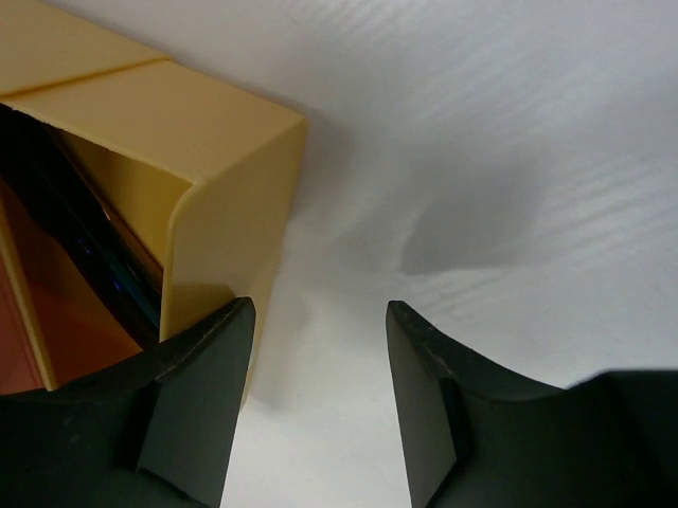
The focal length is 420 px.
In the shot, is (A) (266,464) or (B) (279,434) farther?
(A) (266,464)

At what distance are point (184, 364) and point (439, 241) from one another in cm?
9.4

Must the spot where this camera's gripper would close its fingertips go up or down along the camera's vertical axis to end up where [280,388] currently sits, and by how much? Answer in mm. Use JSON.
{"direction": "down", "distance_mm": 55}

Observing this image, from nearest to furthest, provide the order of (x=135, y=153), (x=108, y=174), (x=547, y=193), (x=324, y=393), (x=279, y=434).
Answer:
(x=135, y=153) < (x=547, y=193) < (x=108, y=174) < (x=324, y=393) < (x=279, y=434)

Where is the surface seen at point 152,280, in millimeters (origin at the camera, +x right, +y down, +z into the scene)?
(-77, 9, 173)

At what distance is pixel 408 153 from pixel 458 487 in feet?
0.313

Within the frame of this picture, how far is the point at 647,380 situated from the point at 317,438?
23.7cm

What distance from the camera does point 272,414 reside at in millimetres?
251

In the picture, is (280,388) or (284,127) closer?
(284,127)

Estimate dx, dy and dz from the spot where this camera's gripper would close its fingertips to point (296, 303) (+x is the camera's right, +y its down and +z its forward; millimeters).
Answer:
(-12, 3, 40)

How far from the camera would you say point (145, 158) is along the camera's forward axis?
0.090 m

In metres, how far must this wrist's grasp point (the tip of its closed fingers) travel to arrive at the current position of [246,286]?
0.028

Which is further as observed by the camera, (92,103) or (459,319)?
(459,319)

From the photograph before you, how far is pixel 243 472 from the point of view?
316 mm

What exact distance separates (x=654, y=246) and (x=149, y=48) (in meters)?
0.173

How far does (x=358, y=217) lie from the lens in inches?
5.99

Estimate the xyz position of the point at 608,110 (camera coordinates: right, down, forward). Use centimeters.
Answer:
(7.1, -3.9, 10.6)

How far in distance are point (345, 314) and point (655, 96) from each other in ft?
0.416

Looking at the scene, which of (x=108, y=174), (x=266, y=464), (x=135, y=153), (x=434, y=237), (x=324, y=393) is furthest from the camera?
(x=266, y=464)

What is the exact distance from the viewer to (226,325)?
118 millimetres

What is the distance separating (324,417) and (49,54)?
20.1 cm

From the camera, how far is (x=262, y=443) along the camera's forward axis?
0.277 metres

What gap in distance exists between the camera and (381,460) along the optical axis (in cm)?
23.4

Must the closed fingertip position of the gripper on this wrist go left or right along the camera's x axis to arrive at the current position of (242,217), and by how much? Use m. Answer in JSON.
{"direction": "left", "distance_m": 0.021}

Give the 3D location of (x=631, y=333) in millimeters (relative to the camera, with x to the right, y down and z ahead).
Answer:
(99, 25, 137)

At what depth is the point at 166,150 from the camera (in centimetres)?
9.5

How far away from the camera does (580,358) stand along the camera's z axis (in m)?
0.149
